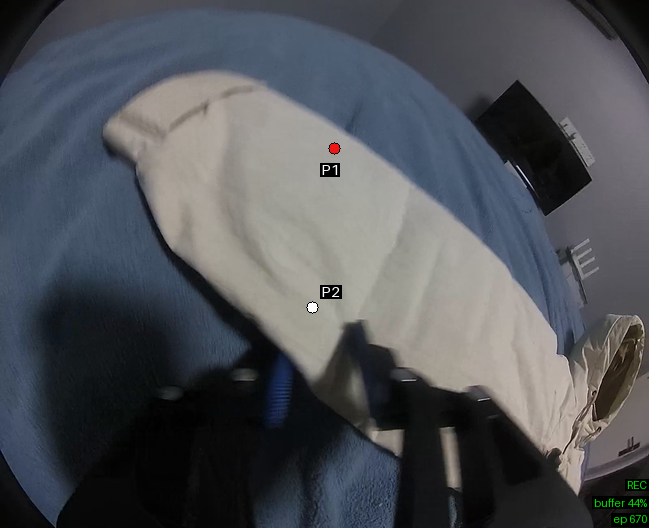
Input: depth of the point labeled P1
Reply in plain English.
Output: I'd estimate 0.162 m.
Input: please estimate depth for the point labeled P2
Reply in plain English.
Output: Roughly 0.114 m.
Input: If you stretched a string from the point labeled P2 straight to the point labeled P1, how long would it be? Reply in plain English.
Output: 0.113 m or so.
